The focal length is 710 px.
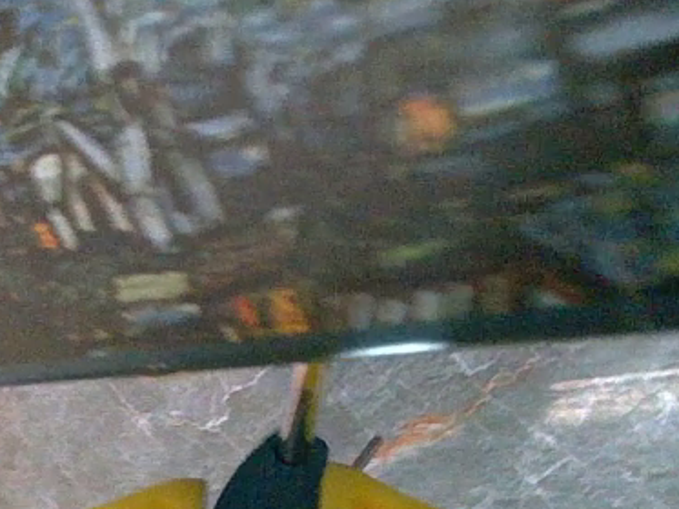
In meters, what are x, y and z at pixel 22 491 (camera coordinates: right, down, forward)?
(-0.111, 0.084, 0.240)

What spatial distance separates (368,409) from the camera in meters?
0.150

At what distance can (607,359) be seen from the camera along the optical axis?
0.400 ft

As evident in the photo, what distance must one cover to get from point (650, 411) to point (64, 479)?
178 millimetres

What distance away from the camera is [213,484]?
0.185 metres

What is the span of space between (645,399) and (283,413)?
76 mm

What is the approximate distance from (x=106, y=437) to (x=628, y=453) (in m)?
0.139

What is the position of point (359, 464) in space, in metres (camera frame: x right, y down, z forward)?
(0.004, 0.046, 0.158)

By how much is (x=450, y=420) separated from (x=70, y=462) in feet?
0.438

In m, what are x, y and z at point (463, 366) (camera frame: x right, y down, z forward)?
(0.022, 0.021, 0.135)

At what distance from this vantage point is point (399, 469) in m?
0.153

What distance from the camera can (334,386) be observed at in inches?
5.99

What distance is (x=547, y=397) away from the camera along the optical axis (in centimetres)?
13.0

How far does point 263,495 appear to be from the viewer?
85mm

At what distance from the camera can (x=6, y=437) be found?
0.230 metres

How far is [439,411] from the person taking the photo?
0.466ft
